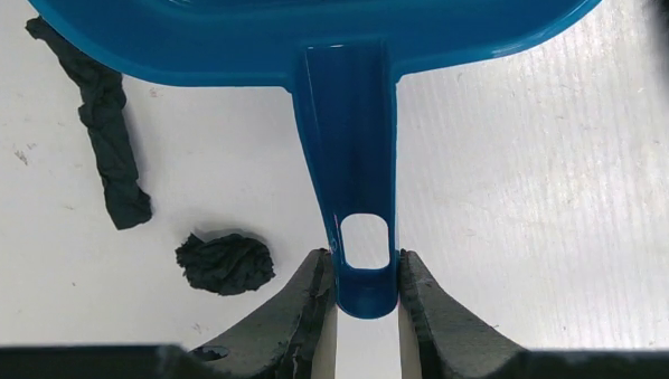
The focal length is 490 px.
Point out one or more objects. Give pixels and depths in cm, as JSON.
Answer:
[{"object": "black wad", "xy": [225, 263], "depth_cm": 27.1}, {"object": "dark strip", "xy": [109, 136], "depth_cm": 26.3}]

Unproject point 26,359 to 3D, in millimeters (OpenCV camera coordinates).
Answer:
(-21, 12, 35)

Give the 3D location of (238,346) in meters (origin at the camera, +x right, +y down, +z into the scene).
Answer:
(-0.015, 0.025, 0.077)

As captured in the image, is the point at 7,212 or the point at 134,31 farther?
the point at 7,212

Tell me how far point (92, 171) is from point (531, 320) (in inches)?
10.37

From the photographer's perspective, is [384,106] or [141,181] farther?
[141,181]

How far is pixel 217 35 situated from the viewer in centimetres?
9.9

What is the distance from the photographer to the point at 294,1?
0.103 m

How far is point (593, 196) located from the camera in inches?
9.00

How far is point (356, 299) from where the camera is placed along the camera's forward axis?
0.126 m

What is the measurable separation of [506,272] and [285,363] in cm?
21.0

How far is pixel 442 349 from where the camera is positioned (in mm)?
74

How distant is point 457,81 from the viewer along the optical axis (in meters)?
0.227

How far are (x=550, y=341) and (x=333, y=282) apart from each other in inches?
7.47

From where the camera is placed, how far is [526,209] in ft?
0.783

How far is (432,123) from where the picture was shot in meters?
0.236

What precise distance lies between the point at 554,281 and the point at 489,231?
45 mm
